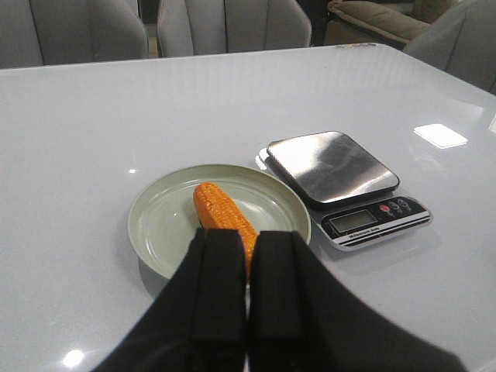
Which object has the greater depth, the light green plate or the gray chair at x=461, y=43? Farther: the gray chair
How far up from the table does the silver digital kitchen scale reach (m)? It stands 0.041 m high.
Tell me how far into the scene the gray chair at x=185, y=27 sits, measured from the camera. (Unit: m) About 1.119 m from the camera.
